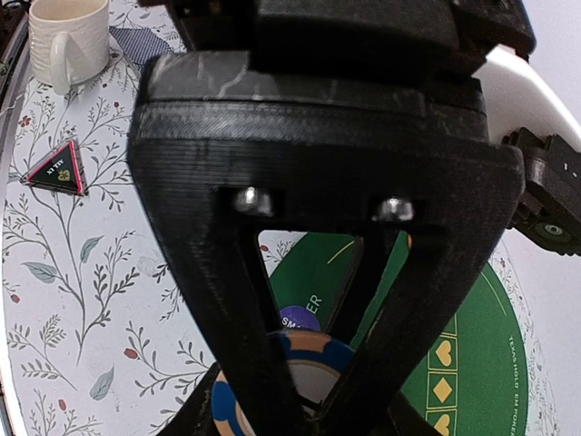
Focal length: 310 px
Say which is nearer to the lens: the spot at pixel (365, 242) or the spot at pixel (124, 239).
The closer one is the spot at pixel (365, 242).
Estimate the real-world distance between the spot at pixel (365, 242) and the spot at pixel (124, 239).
Roughly 0.208m in a straight line.
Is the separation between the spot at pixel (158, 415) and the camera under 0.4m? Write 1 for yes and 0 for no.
1
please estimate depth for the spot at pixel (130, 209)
That's 0.242m.
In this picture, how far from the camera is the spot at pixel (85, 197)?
Looks like 0.228m.
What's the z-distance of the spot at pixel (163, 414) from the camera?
It's about 0.181m away.
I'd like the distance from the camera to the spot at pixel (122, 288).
It's about 0.211m away.
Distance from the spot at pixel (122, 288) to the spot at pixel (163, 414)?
Approximately 0.101m.
